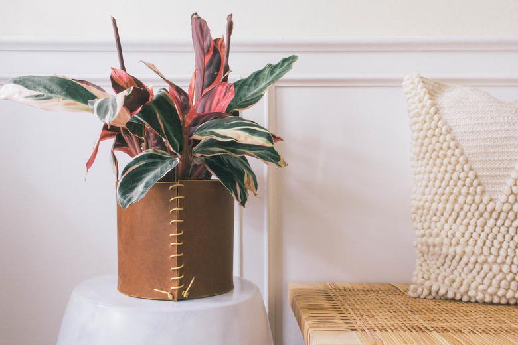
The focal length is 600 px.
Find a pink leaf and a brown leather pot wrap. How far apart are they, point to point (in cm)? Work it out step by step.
Pink leaf: pixel (215, 99), depth ≈ 82.7 cm
Brown leather pot wrap: pixel (176, 241), depth ≈ 81.8 cm
Gap in the image plane ≈ 20.2 cm
Depth gap = 82.7 − 81.8 = 0.9 cm
Straight-line distance = √(gap in the image plane² + depth gap²) = √(20.2² + 0.9²) = 20.2 cm
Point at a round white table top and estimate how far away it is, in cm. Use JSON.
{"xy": [119, 300], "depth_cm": 81.2}
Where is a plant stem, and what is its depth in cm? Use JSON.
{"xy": [118, 44], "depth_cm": 86.5}
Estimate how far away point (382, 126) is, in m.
1.114
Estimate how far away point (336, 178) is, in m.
1.110
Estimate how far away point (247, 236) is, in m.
1.105
